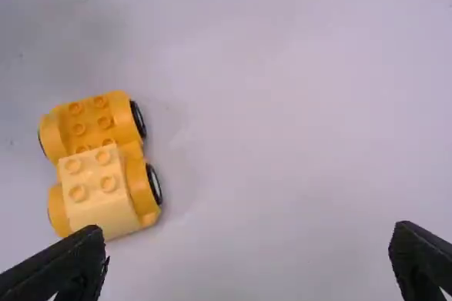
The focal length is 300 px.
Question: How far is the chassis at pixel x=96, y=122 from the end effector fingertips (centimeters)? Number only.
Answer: 15

